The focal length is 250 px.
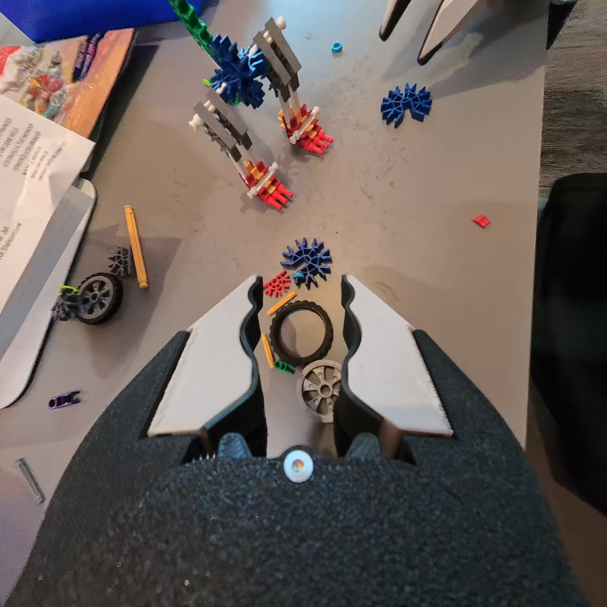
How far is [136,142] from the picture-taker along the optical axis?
0.865 ft

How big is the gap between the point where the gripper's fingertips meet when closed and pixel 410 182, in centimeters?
11.8

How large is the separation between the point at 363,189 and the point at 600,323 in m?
0.191

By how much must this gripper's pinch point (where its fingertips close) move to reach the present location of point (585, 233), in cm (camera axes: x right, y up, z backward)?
(23.5, 4.3, -6.1)

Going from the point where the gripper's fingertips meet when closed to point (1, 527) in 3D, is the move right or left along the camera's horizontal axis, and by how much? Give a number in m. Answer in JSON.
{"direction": "left", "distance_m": 0.228}

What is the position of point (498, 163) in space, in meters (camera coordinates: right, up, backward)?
(0.139, 0.100, -0.182)

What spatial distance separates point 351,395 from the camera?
7.0 cm

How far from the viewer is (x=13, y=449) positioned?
0.206 m

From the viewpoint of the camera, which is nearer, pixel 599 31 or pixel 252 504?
pixel 252 504

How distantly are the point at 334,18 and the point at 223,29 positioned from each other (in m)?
0.124

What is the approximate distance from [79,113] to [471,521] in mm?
404

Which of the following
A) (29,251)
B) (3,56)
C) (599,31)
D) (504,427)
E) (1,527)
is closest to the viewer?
(504,427)

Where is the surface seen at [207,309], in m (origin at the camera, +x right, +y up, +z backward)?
(-0.076, -0.005, -0.201)

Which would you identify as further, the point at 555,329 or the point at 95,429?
the point at 555,329

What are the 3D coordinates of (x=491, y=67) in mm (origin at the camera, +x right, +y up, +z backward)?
(149, 187, -202)

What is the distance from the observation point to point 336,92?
22.7cm

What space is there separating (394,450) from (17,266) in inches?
7.58

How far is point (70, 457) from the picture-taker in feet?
0.638

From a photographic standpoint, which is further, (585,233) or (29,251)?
(585,233)

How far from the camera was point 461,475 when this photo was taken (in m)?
0.053

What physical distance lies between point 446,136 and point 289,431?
0.245 meters

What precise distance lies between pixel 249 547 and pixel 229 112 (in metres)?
0.199

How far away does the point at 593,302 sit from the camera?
0.184 metres

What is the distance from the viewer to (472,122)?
0.194 m

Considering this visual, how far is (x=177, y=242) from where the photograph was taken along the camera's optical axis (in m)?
0.223

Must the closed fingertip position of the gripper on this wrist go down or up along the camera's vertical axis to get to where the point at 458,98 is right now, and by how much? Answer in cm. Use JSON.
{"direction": "up", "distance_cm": 14.6}

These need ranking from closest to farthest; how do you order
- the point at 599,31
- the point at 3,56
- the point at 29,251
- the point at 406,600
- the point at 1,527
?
the point at 406,600 < the point at 29,251 < the point at 1,527 < the point at 3,56 < the point at 599,31
